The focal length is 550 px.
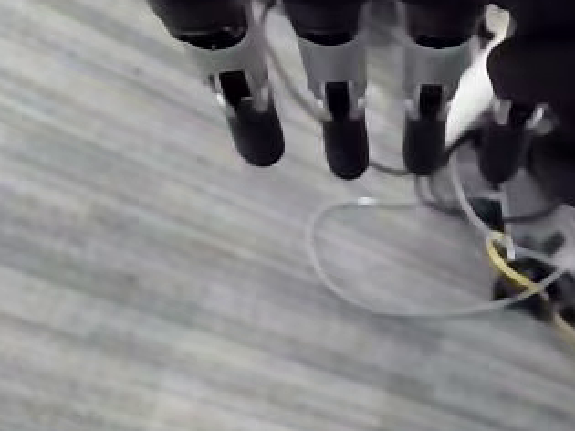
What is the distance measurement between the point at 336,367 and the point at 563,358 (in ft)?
1.35

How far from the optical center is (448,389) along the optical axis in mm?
728

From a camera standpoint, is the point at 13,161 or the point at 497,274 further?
the point at 497,274

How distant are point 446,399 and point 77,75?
63.0cm

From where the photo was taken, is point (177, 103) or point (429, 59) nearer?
point (429, 59)

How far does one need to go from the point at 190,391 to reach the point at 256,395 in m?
0.07

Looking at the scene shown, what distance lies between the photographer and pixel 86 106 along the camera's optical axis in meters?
0.75

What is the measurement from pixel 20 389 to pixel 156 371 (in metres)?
0.12

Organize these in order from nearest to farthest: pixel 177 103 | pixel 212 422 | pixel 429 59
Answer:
pixel 429 59, pixel 212 422, pixel 177 103

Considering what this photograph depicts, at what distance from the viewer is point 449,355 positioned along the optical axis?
0.76 m

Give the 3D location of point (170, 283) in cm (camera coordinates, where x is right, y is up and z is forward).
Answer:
(-13.2, -8.2, 67.8)

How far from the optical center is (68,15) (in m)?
0.80

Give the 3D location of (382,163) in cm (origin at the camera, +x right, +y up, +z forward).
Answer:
(15.1, 8.2, 87.0)

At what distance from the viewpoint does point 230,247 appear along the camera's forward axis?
0.72 metres

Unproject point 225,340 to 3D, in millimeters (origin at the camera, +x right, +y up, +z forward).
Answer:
(-71, -149, 667)

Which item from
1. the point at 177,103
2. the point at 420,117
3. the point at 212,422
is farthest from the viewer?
the point at 177,103

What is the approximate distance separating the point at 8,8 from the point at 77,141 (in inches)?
7.37

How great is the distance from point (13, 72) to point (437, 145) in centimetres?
67.3

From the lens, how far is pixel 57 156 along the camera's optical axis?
2.324 feet

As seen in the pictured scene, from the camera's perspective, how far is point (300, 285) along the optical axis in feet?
2.39

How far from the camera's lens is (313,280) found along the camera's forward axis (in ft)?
2.42

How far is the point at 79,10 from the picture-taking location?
0.81 metres

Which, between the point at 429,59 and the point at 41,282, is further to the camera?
the point at 41,282
